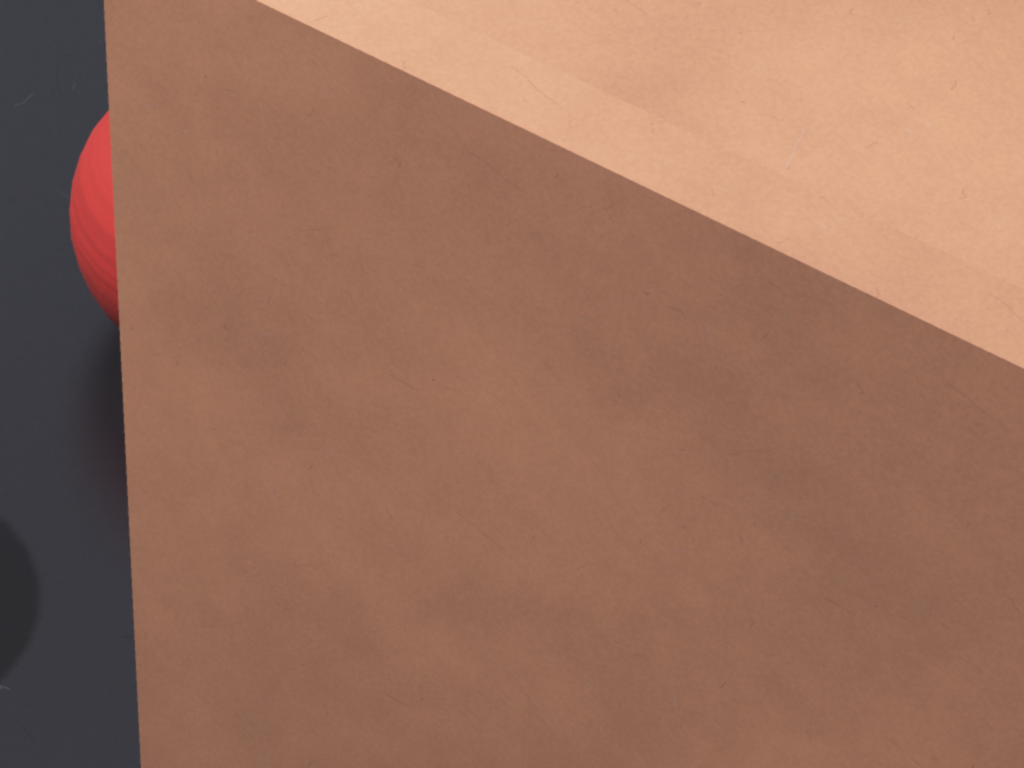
Q1. Tell me how far into the scene the point at (657, 503) sits, measured from the camera. Measure in centimeters. Number only.
A1. 59.4

Q2. Tell me how far into the scene the point at (497, 636) sits, measured from the camera. Measure in centimeters. Number only.
A2. 64.0

Q3. Tell me how far into the scene the point at (833, 361) sits, measured from the camera. Measure in centimeters. Number only.
A3. 55.2

Q4. Tell me how far into the scene the point at (107, 134) sits, measured from the camera. Measure in centimeters. Number only.
A4. 93.8

